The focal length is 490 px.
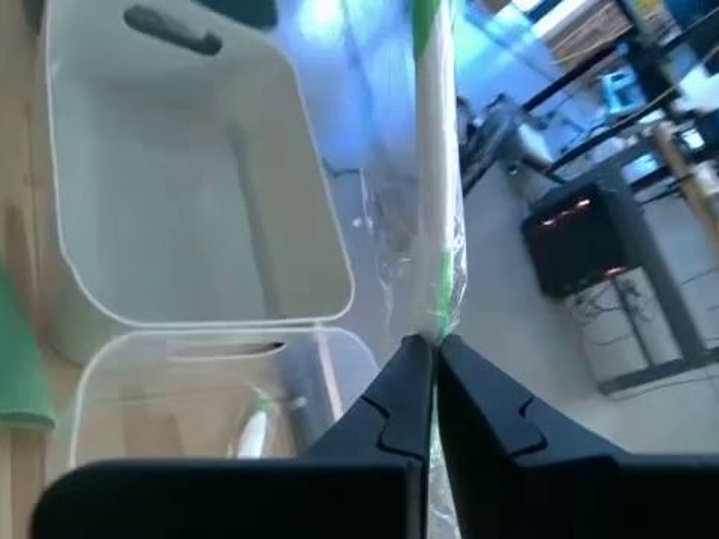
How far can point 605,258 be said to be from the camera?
242.4 cm

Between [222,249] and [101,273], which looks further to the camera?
[222,249]

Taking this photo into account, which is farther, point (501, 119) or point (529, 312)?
point (529, 312)

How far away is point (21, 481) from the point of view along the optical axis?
21.3 centimetres

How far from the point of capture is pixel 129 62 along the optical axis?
303 millimetres

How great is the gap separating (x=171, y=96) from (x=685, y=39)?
307.5cm

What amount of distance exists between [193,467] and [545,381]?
247.1cm

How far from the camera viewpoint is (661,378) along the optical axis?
250.7 cm

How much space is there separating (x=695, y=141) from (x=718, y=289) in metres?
0.902

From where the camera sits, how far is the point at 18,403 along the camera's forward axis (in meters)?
0.191

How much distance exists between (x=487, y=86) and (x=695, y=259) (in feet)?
5.710

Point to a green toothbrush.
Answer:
(430, 178)

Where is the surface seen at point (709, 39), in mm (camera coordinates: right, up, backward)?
(1892, 1246, -2470)

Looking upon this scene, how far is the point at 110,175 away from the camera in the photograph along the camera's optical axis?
0.977ft

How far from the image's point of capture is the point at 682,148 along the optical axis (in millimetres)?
2598

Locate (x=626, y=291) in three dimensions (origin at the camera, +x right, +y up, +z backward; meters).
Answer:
(1.580, -0.129, -2.748)

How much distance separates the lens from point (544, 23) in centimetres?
473.0

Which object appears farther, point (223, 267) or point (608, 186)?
point (608, 186)
